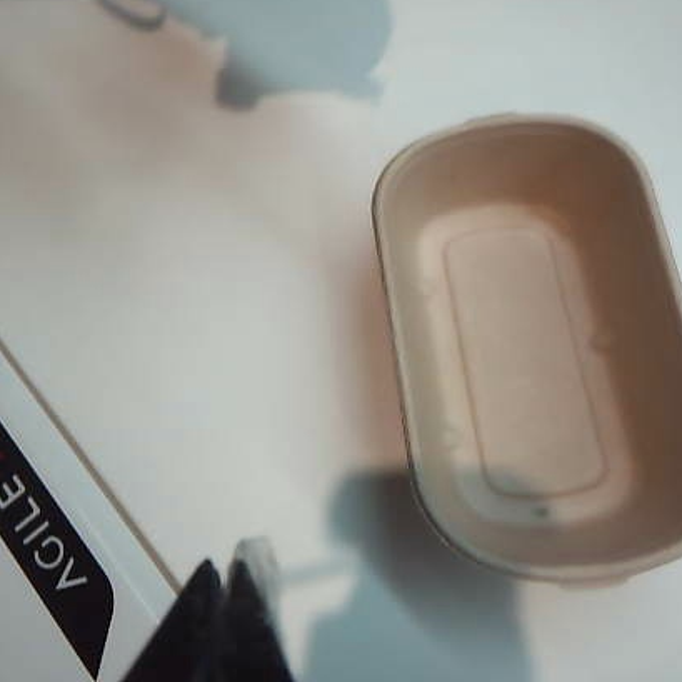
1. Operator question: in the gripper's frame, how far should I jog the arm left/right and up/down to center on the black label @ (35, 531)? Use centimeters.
11.3 cm to the left / 19.2 cm down
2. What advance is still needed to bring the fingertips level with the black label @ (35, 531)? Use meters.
0.167 m
